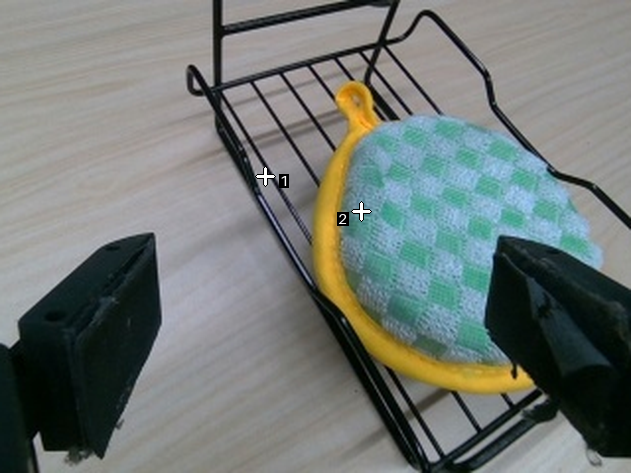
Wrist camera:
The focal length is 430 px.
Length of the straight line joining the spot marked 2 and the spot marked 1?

approx. 91 mm

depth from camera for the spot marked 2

approx. 159 mm

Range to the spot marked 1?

approx. 235 mm

